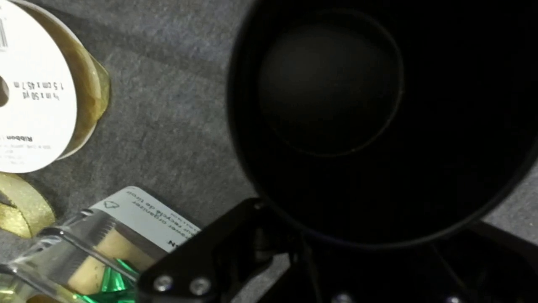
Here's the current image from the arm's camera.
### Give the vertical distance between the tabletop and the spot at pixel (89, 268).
about 76 millimetres

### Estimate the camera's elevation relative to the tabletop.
about 187 millimetres

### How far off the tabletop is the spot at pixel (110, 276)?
about 73 millimetres

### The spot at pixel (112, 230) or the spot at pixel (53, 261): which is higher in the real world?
the spot at pixel (53, 261)

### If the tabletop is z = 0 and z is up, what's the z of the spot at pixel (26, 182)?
about 0 millimetres

